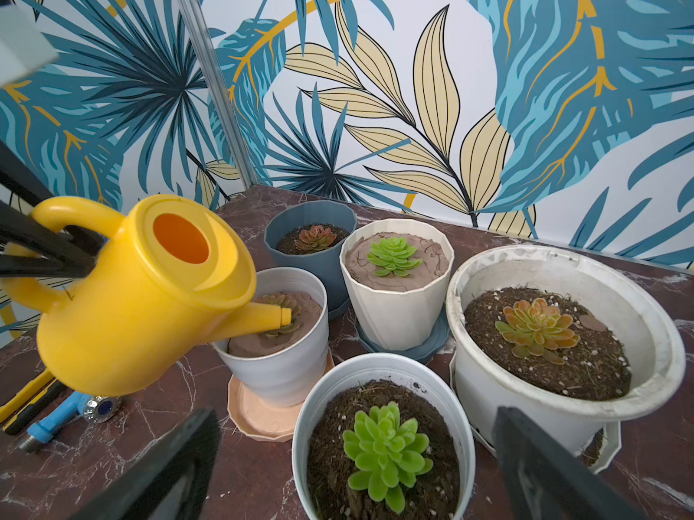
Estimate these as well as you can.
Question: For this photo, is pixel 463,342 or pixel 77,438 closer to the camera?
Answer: Pixel 463,342.

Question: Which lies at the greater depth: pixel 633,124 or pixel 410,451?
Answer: Pixel 633,124.

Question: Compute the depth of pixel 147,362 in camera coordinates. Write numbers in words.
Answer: Twenty-one centimetres.

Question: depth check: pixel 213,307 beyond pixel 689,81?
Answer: Nope.

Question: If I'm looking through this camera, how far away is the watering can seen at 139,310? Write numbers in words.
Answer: Eighteen centimetres.

